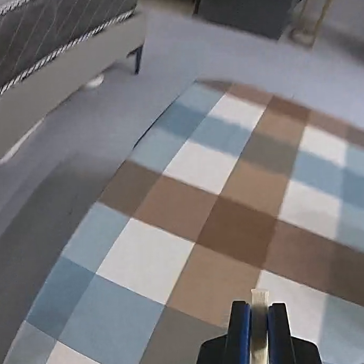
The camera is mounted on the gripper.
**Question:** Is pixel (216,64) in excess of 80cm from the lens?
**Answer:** yes

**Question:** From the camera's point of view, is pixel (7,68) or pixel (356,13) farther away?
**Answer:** pixel (356,13)

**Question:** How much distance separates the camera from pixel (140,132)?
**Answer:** 94.4cm

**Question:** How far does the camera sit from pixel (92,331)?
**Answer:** 21.9cm

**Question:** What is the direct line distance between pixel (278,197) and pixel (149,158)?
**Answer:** 14.2cm

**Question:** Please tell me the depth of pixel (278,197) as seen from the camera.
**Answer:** 32.7cm

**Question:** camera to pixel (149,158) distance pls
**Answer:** 35.0cm

